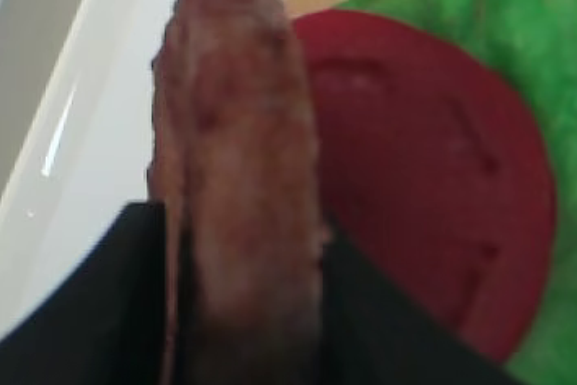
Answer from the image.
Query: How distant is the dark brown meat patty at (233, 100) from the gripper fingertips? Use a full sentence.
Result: The dark brown meat patty at (233, 100) lies roughly 43mm from the fingertips.
